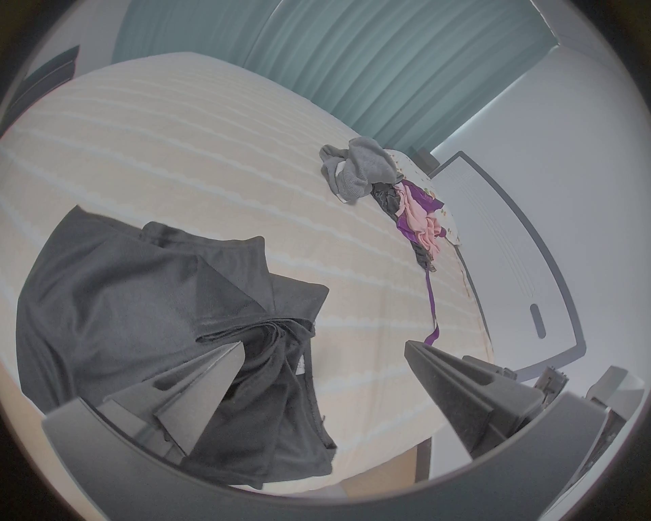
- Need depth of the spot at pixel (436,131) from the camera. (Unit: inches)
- 46.5 inches.
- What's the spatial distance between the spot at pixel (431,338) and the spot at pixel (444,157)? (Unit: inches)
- 61.2 inches.
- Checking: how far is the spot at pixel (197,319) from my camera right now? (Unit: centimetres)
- 12.4 centimetres.
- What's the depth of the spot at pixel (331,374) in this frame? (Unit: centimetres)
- 18.2 centimetres.
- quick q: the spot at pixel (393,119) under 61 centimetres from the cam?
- Nope.
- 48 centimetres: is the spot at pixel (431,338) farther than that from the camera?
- Nope.
